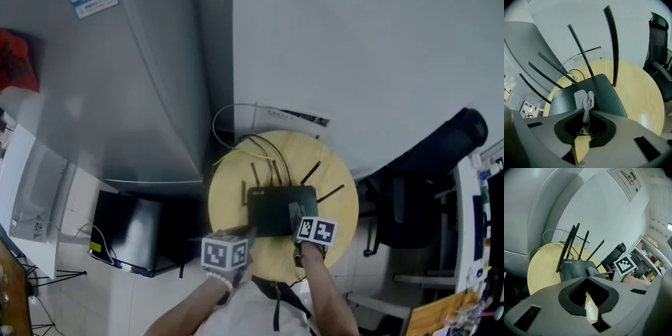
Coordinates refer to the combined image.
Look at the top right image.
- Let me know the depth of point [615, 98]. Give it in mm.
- 115 millimetres.
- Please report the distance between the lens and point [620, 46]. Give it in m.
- 0.31 metres.
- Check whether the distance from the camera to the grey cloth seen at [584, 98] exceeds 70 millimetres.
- Yes.
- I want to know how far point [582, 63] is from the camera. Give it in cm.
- 44 centimetres.
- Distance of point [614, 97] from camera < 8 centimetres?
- No.
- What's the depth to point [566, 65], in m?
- 0.48 metres.
